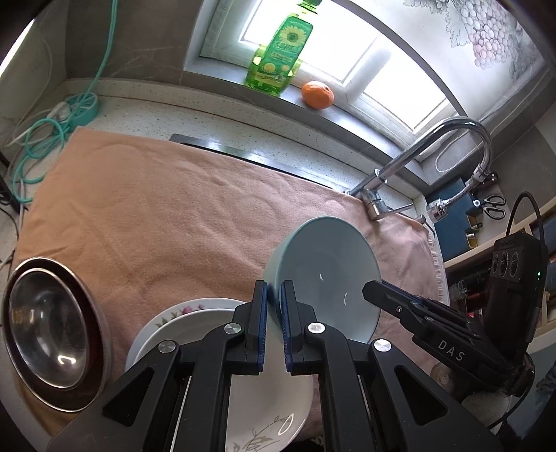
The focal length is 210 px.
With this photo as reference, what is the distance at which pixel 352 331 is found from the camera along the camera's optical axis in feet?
0.510

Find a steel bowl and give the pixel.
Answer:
(48, 330)

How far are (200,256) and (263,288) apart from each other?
15.3cm

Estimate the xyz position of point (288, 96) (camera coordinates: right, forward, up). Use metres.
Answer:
(0.032, 0.412, 0.304)

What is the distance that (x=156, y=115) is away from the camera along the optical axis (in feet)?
1.144

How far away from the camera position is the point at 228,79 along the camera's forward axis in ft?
1.166

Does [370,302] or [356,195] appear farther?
[356,195]

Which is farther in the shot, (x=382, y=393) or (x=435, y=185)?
(x=435, y=185)

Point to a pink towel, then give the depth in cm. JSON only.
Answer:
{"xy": [173, 216], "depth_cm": 25.0}

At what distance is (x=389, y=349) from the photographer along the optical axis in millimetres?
61

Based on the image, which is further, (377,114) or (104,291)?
(377,114)

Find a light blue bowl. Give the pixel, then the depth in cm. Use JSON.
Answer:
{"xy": [330, 274], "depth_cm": 17.1}

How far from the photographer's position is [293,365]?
6.5 centimetres

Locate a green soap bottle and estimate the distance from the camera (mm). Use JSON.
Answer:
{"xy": [278, 52], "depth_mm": 291}

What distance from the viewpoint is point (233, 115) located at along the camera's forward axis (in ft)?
1.365

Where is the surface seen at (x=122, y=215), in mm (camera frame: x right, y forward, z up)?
(-191, 219, 20)

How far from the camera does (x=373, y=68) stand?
385mm

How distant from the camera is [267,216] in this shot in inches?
12.16

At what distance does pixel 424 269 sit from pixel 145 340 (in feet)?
1.892

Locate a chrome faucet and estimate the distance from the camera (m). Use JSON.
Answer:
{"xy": [407, 155], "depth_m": 0.317}

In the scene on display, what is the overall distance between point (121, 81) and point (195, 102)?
196 mm

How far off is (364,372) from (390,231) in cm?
43.1

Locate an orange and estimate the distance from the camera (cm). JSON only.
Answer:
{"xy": [317, 94], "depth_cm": 38.8}
